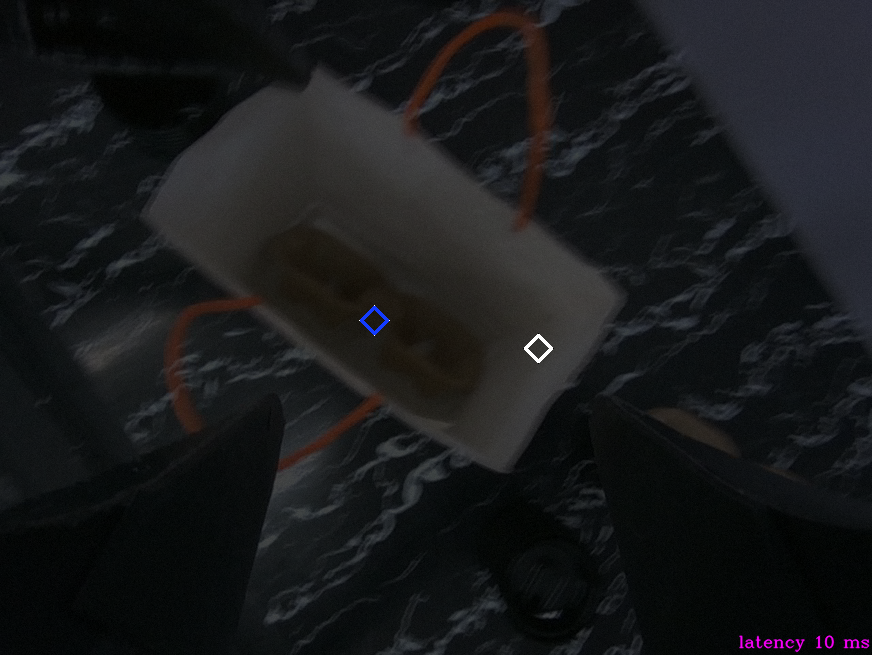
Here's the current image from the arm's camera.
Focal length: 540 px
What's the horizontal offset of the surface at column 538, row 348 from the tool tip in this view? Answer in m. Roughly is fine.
right: 0.07
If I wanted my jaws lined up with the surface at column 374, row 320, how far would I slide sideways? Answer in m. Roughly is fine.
left: 0.05
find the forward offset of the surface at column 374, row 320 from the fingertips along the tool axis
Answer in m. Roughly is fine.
0.22
